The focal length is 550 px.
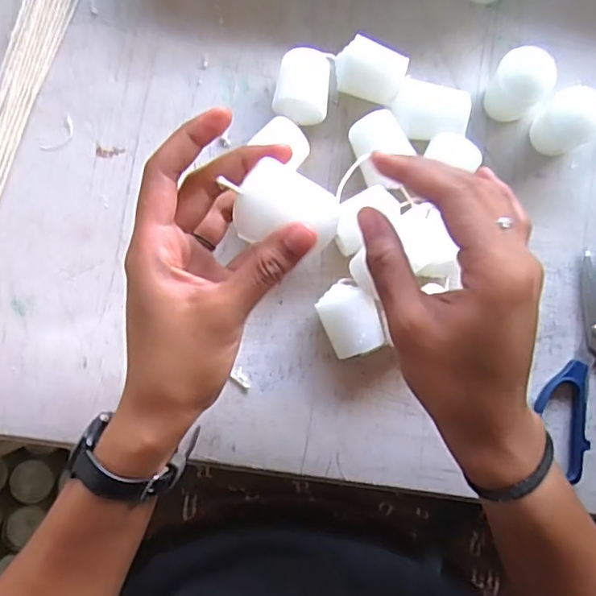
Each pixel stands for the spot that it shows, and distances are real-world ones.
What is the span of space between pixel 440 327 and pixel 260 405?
6.92 inches

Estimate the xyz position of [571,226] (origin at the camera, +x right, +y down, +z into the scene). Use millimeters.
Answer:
(205, -53, 410)

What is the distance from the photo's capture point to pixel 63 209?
0.392m

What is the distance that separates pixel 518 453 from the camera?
260mm

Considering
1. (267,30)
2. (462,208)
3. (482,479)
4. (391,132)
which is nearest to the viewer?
(462,208)

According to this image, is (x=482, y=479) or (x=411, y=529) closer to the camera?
(x=482, y=479)

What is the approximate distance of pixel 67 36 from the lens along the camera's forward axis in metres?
0.407

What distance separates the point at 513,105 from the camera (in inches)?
15.26

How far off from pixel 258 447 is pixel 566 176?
0.997ft

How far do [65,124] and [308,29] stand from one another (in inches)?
7.69

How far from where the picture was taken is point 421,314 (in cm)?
24.7

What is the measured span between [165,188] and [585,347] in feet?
1.030

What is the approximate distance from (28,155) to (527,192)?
1.206 ft

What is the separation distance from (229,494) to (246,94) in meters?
0.319

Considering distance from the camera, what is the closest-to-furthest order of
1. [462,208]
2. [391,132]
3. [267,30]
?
[462,208] < [391,132] < [267,30]

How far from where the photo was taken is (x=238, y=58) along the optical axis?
1.360ft

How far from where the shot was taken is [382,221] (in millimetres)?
259

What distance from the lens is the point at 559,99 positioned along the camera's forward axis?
0.378 metres

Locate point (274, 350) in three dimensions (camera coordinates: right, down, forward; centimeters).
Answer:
(-1.7, 3.7, 38.8)

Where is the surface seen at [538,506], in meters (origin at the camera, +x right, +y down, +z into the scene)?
(0.116, 0.101, 0.265)

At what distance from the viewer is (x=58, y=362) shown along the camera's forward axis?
1.250 feet

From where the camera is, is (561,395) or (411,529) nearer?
(561,395)

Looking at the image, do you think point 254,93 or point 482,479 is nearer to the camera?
point 482,479
